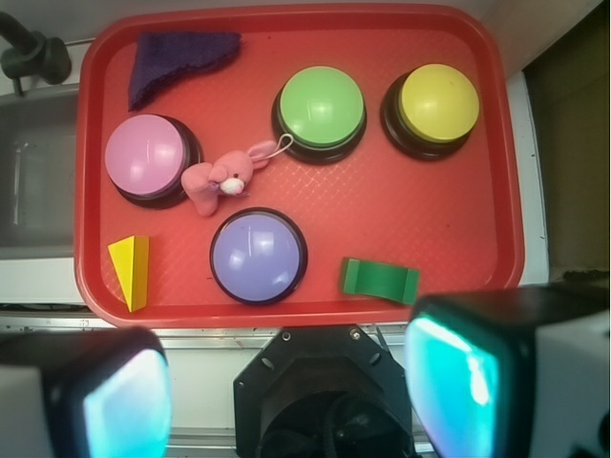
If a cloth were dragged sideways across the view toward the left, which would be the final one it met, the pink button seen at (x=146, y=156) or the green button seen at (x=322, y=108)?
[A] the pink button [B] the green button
A
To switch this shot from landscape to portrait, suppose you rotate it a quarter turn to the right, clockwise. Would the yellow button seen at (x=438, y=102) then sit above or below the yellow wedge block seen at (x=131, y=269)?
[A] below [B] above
A
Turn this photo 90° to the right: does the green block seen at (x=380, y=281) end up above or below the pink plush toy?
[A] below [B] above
A
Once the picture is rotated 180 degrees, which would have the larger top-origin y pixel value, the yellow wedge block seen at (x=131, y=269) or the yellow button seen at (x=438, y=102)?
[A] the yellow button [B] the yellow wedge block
A
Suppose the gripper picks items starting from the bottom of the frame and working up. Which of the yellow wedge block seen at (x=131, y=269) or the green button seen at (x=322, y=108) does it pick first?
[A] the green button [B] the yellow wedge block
B
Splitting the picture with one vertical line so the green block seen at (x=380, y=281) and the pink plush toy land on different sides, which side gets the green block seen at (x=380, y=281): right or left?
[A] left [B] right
B
